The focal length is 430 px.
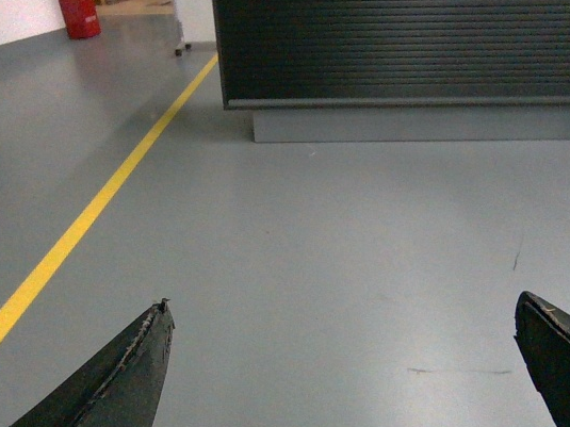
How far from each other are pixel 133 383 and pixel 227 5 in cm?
144.2

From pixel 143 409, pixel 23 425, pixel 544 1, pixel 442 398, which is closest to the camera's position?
pixel 23 425

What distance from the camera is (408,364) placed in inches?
29.75

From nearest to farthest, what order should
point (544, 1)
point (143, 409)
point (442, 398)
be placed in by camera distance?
point (143, 409) → point (442, 398) → point (544, 1)

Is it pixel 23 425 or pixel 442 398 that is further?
pixel 442 398

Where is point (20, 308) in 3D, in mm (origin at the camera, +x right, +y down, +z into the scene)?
(-556, 200, 920)

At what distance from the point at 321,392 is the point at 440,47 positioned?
3.796 feet

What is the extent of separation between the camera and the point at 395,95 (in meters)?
1.448

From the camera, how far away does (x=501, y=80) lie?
1.406m

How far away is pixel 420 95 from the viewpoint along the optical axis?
1444 mm

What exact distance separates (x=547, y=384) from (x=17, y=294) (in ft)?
3.566

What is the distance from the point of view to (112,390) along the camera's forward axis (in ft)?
0.249

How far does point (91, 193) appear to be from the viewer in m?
1.324

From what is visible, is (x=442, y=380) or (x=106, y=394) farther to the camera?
(x=442, y=380)

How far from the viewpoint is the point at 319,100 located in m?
1.468

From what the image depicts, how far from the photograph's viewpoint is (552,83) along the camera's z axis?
1.405 meters

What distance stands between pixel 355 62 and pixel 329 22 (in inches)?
5.90

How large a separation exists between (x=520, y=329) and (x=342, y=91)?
1.431 meters

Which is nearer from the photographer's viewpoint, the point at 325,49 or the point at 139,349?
the point at 139,349

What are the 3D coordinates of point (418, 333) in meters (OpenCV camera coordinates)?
(0.257, 0.232, 0.813)

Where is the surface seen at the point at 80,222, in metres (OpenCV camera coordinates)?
(-0.559, 0.022, 1.189)

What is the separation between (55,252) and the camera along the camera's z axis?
1.075 m

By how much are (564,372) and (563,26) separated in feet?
5.330
